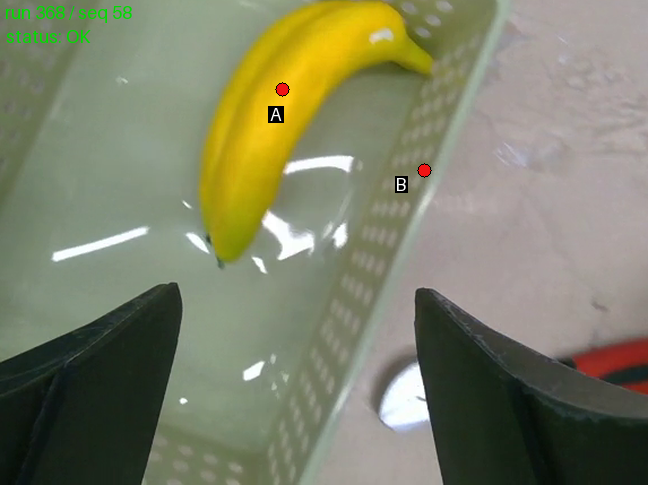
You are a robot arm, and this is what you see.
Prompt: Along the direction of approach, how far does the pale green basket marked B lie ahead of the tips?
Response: 88 mm.

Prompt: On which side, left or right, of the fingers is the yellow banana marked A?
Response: Left.

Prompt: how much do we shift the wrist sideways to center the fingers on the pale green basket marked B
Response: Right: 56 mm.

